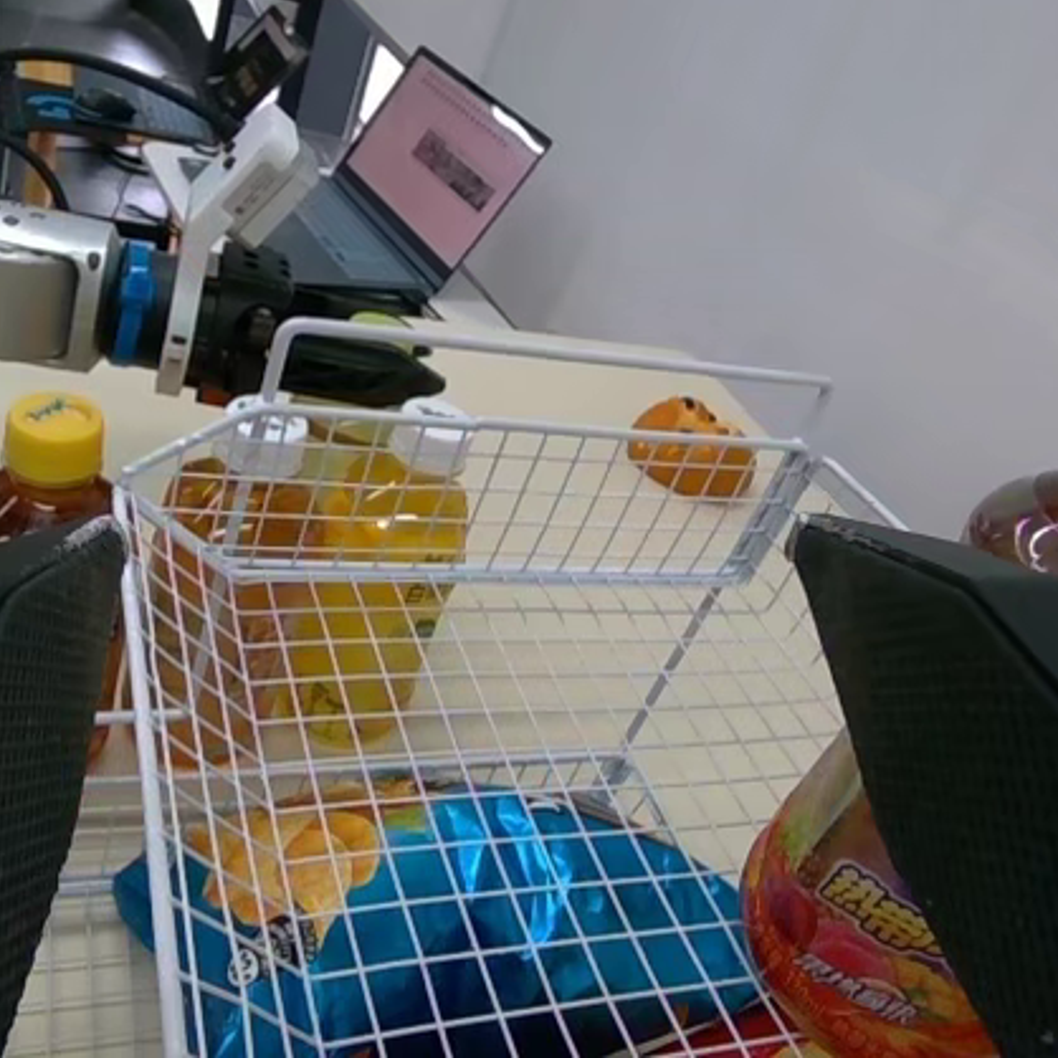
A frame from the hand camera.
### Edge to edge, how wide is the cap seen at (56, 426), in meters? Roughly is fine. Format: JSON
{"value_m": 0.03}

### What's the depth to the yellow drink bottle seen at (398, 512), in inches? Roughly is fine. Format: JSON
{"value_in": 14}

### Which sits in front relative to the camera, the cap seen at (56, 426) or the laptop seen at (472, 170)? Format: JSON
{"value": "cap"}

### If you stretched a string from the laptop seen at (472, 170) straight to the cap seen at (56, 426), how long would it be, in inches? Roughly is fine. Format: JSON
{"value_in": 37}

